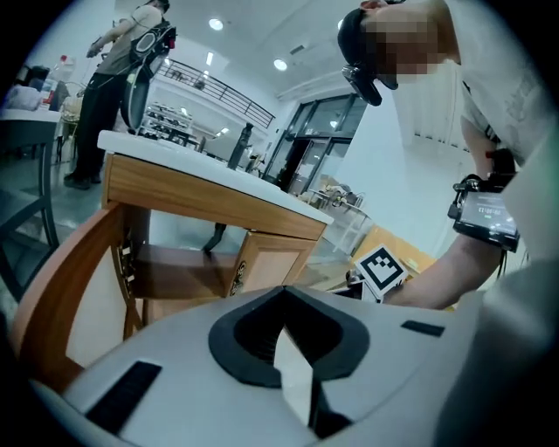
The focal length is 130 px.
Check if the bare wooden shelf at (175,271) is closer to camera than the surface at (389,269).
A. No B. Yes
A. No
What is the distance between the bare wooden shelf at (175,271) and the surface at (336,107), measured point to point?
A. 25.7 feet B. 17.8 feet
B. 17.8 feet
How much farther from the camera is the surface at (336,107) than the surface at (258,265)?
A. 4.7 feet B. 6.8 feet C. 9.8 feet
C. 9.8 feet
Need the closer of the surface at (344,244) and the surface at (311,147) to the camera.
A. the surface at (344,244) B. the surface at (311,147)
A. the surface at (344,244)
Let me know the depth of the surface at (314,102).
A. 2.1 feet B. 3.8 feet C. 7.1 feet D. 13.0 feet
D. 13.0 feet
How far back from the lens is the surface at (268,194)?
A. 0.9 feet B. 1.4 feet C. 2.2 feet
A. 0.9 feet
